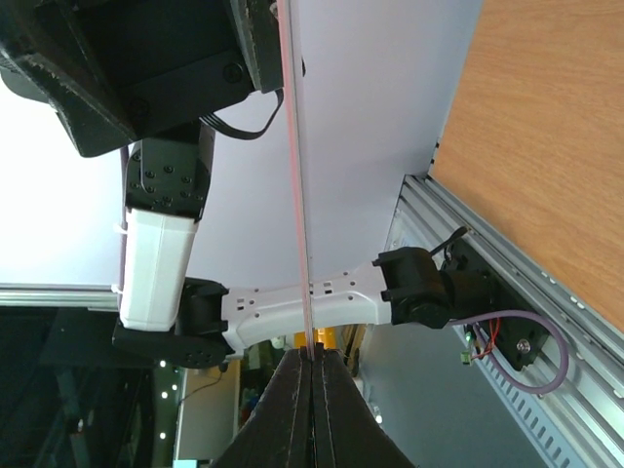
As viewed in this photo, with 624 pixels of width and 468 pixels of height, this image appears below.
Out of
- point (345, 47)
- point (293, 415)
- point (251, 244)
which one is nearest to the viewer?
point (293, 415)

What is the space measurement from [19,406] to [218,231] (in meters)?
3.839

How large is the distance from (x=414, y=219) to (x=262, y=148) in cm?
30.2

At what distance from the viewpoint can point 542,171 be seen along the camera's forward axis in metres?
0.422

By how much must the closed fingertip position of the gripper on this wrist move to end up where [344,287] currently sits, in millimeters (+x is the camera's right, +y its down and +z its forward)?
(40, 30, 346)

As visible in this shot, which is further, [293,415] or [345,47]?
[345,47]

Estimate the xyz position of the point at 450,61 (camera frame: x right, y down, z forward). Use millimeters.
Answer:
(239, -286, 642)

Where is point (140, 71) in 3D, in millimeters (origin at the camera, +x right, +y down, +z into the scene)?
(-66, -62, 149)

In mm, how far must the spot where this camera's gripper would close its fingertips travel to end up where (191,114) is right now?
113

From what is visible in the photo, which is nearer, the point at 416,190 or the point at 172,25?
the point at 172,25

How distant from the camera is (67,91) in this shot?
10.5 cm

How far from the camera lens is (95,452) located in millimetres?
4039

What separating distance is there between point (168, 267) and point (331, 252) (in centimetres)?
49.9

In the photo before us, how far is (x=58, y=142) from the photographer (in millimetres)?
592

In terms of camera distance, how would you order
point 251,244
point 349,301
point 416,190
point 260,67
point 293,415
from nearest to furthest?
point 293,415
point 260,67
point 349,301
point 416,190
point 251,244

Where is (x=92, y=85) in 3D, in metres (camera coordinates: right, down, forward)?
(-0.065, -0.043, 0.113)

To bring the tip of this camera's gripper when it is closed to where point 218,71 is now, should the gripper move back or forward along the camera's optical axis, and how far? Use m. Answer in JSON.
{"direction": "forward", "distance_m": 0.057}

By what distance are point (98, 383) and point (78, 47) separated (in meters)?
4.902

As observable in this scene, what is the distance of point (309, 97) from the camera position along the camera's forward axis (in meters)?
0.639

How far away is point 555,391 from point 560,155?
9.61 inches

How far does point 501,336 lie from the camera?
451 mm

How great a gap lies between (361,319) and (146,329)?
237mm

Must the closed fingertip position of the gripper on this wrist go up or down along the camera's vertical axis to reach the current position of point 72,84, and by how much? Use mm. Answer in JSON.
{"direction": "up", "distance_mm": 71}

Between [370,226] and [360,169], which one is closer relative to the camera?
[360,169]

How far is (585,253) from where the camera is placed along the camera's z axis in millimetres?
365

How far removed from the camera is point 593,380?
349 millimetres

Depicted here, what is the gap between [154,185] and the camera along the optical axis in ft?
0.885
